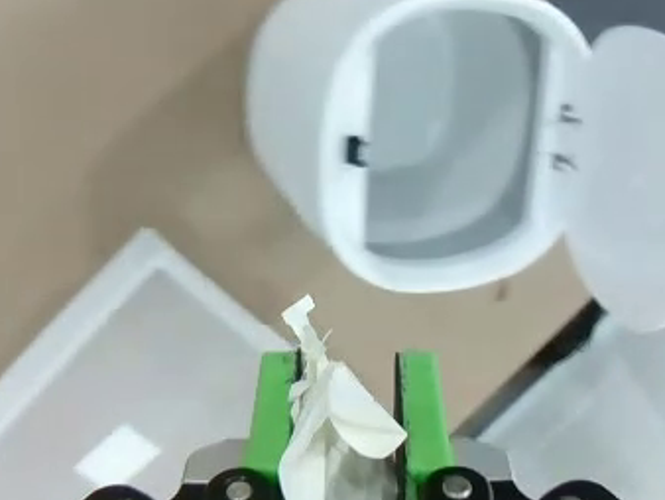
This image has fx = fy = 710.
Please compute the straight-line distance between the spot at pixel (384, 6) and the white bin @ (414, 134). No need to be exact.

158mm

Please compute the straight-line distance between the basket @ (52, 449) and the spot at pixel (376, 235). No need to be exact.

260mm

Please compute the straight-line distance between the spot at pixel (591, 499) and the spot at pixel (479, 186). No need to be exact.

296mm

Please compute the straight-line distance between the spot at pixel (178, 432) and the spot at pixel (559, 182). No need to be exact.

291mm

